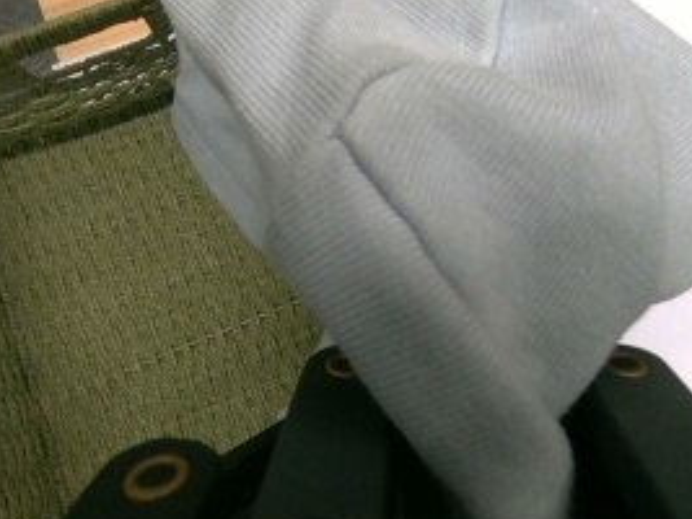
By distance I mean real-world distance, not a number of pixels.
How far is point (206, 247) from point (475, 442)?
1.210 feet

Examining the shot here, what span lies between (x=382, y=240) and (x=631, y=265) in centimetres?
3.2

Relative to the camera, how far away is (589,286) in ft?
0.218

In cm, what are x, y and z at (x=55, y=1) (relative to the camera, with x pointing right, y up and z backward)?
(-23.4, 20.9, -47.0)

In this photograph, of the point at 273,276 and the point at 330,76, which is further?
the point at 273,276

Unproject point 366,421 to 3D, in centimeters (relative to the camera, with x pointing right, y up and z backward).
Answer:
(0.3, -2.0, -6.9)

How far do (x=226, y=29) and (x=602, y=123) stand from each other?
49mm

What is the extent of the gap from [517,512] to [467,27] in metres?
0.062

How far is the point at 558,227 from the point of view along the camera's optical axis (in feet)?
0.213

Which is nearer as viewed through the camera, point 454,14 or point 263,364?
point 454,14

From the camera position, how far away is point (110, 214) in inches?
16.46

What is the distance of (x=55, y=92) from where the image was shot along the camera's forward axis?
1.257 ft

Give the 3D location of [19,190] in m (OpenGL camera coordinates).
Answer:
(-0.233, 0.050, -0.424)

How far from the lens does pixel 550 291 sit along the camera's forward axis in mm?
66

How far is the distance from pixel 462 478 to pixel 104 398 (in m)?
0.389

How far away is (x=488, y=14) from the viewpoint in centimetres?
7.4

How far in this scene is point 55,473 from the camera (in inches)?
15.68

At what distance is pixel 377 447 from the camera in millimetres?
64

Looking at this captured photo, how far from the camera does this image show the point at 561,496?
0.066 meters

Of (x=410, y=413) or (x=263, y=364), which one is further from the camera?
(x=263, y=364)
